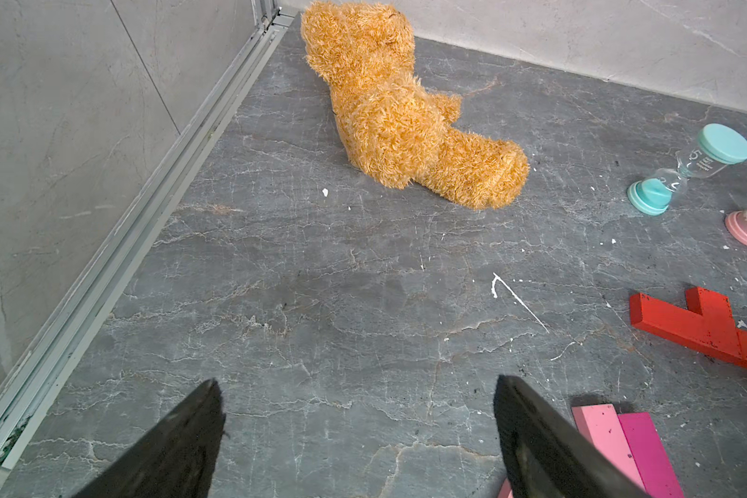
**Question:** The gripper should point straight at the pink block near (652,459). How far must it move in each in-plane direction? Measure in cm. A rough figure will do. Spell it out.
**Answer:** twenty-three centimetres to the right / eighteen centimetres down

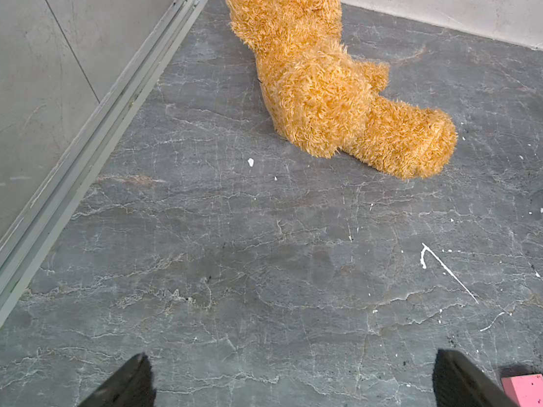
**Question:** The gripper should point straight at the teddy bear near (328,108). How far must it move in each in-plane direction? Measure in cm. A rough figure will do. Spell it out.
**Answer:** two centimetres to the right / four centimetres up

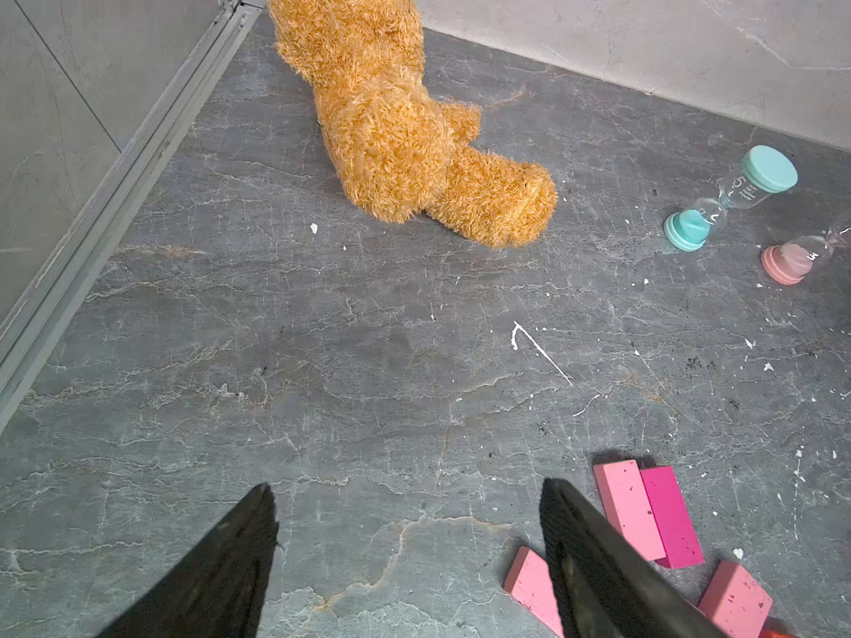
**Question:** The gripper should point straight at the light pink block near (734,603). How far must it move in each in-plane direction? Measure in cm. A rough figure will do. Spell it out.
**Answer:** twenty-two centimetres to the right / nineteen centimetres down

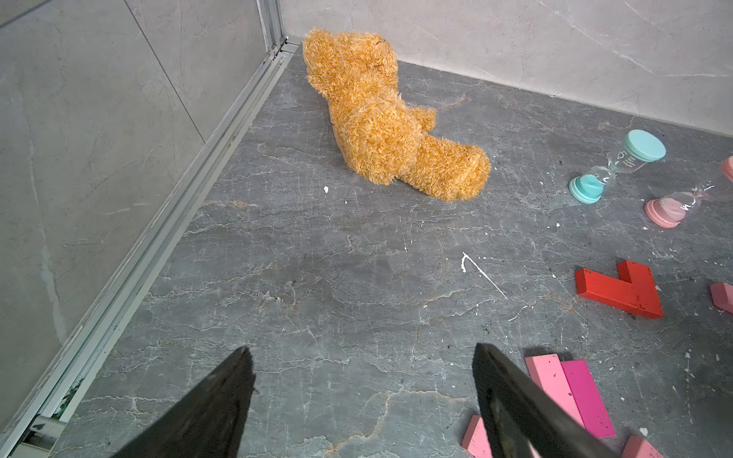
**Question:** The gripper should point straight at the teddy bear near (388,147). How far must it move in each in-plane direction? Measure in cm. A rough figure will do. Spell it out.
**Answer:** two centimetres to the right / four centimetres up

